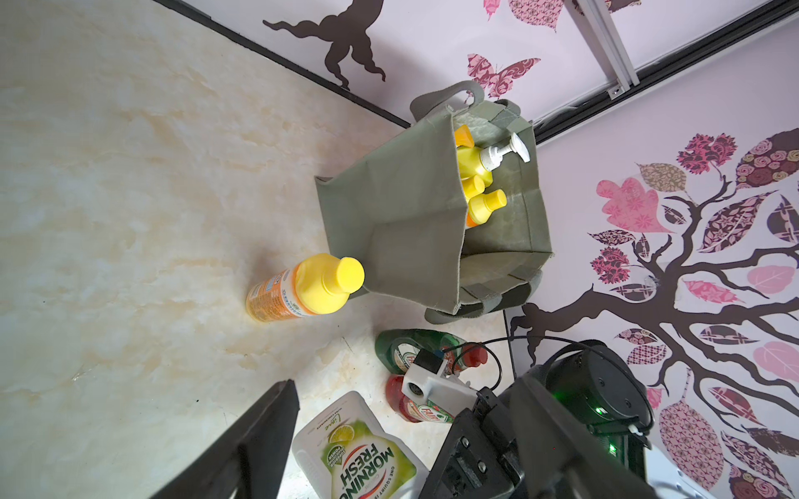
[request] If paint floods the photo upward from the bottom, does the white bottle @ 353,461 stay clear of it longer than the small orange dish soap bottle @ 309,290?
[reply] No
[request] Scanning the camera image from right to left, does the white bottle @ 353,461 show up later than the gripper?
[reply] Yes
